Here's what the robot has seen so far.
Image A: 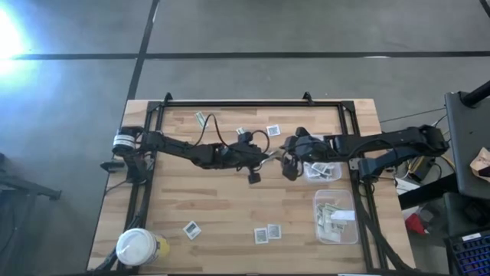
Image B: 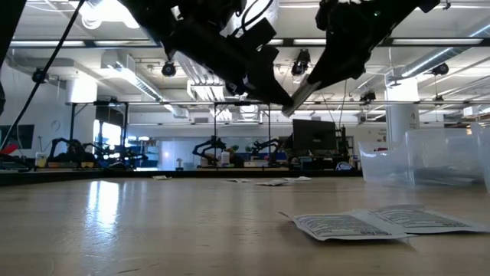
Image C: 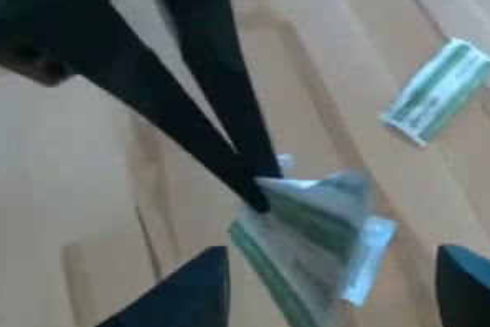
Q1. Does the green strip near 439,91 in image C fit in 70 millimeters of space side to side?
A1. Yes.

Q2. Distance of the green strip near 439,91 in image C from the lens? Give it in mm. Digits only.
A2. 340

